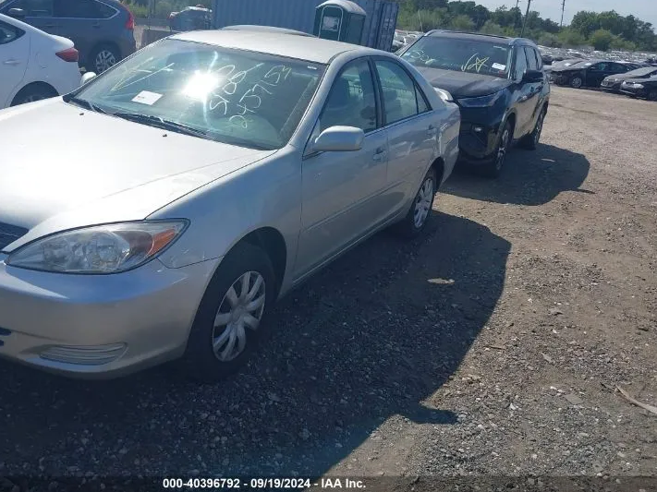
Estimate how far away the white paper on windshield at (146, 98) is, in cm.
395.3
